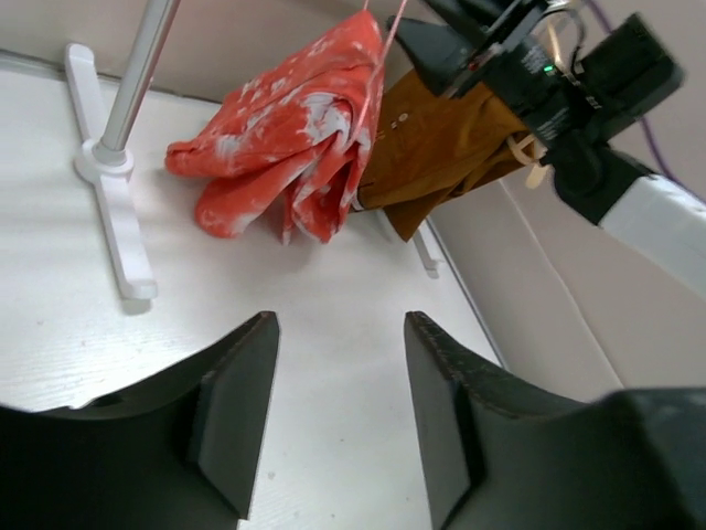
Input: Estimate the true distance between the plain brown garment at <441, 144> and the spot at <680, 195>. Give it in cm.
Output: My estimate is 33.6 cm.
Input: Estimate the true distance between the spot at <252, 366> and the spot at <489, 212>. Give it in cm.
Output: My estimate is 78.0 cm.
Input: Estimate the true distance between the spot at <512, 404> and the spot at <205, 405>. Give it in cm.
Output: My estimate is 5.5 cm.
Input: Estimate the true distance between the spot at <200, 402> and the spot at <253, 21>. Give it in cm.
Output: My estimate is 68.3 cm.
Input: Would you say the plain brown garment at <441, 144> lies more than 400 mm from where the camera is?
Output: Yes.
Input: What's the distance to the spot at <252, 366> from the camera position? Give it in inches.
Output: About 4.5 in.
